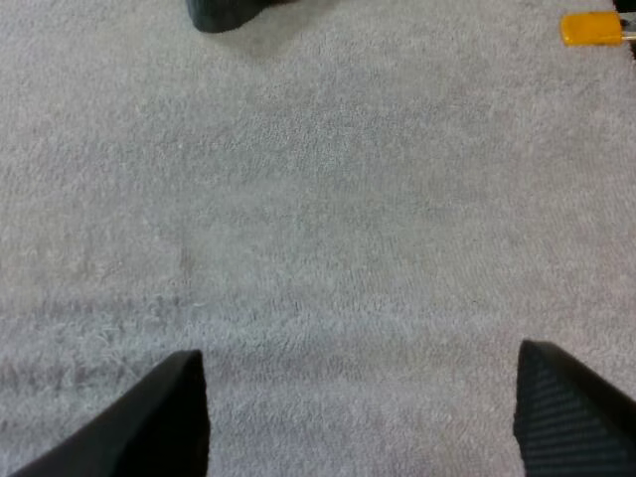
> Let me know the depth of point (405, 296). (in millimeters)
Point (405, 296) sits about 309 millimeters away.
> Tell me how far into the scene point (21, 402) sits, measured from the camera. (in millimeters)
Close to 319 millimeters.
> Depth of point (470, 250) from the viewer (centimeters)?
Point (470, 250) sits about 32 centimeters away.
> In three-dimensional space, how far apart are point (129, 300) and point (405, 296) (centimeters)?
roughly 15 centimeters
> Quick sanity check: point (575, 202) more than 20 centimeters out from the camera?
Yes
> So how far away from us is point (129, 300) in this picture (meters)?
Roughly 0.34 meters from the viewpoint.
